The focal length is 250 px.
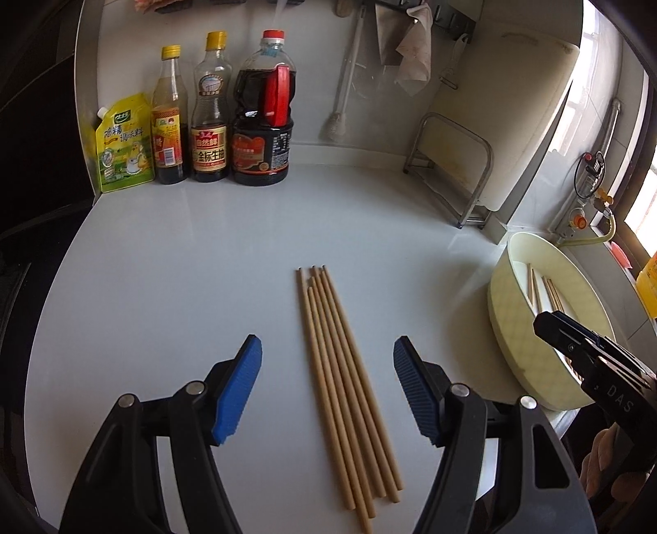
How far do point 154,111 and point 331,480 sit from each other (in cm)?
50.7

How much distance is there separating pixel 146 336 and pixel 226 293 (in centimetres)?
9.7

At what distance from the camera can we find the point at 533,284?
315 mm

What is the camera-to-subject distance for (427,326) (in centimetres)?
26.0

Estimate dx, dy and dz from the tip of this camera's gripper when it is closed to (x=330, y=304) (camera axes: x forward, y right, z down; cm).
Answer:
(12.1, 0.4, -0.6)

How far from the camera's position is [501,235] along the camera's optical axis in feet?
1.323

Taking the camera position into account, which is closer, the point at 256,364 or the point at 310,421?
the point at 256,364

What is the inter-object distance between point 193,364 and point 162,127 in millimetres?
354

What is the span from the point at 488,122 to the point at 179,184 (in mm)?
558

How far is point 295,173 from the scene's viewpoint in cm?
44.3

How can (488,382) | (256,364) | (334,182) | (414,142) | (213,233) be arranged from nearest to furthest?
1. (256,364)
2. (488,382)
3. (213,233)
4. (334,182)
5. (414,142)

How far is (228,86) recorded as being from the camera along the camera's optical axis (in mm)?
278

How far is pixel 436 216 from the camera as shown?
0.432 metres

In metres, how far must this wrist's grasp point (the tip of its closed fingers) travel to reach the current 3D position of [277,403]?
0.093

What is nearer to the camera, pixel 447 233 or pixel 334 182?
pixel 447 233

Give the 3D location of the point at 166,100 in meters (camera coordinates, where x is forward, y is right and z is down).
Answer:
(0.256, -0.248, -0.270)

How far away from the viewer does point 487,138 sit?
321 mm

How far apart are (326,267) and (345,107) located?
1.112 feet

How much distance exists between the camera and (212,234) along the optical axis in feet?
0.972

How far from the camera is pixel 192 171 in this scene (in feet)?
1.271

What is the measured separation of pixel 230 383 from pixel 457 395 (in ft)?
0.253

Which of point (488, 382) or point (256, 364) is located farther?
point (488, 382)

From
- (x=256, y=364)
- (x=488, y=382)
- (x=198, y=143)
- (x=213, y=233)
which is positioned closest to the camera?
(x=256, y=364)

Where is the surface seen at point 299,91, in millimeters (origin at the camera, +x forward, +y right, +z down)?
(370, -52, -340)

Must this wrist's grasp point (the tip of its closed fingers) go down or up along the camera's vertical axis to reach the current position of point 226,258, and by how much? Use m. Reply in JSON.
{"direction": "up", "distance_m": 0.054}

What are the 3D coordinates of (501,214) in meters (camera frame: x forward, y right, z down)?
(0.401, 0.347, -0.122)

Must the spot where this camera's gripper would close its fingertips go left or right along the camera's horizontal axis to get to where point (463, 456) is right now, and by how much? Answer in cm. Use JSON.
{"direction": "right", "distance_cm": 3.5}
